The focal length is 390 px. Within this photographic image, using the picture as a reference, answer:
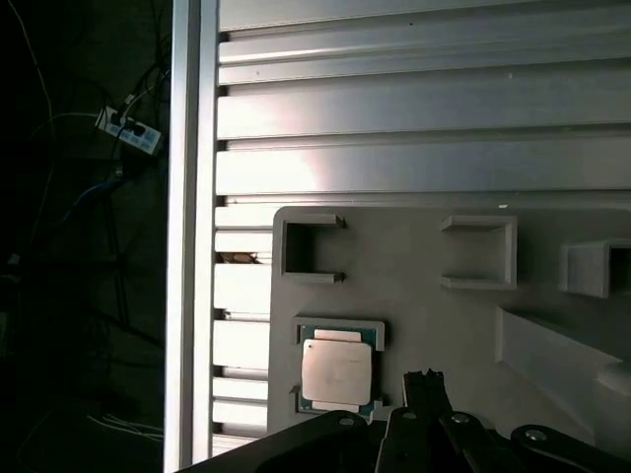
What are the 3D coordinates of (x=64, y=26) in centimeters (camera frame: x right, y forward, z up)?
(-76.6, 119.0, 67.1)

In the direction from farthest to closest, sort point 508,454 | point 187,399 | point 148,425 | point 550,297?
point 148,425
point 187,399
point 550,297
point 508,454

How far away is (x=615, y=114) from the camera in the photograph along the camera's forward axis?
0.716 feet

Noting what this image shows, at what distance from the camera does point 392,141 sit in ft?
0.814

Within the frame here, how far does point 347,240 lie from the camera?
0.247 metres

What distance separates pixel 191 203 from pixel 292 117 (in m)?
0.092

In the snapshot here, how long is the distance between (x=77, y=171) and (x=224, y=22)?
1102 mm

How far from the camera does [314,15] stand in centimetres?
26.2

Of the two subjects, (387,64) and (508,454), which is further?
(387,64)

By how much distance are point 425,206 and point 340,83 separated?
0.324ft

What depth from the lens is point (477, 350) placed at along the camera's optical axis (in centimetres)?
22.7

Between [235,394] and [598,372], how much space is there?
216 mm

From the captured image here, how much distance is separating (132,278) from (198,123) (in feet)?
3.156

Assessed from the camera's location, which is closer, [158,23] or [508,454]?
[508,454]

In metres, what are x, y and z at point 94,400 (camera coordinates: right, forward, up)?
(-0.645, 1.136, -0.460)

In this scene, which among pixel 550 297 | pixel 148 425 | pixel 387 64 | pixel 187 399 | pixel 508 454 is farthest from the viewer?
pixel 148 425

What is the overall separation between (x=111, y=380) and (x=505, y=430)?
1174mm

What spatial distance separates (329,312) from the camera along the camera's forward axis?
24.8 centimetres

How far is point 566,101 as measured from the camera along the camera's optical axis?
22.5cm

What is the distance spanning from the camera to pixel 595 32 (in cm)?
22.3

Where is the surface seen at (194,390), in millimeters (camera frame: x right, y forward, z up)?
(-83, 273, -103)

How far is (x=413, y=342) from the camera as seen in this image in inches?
9.26
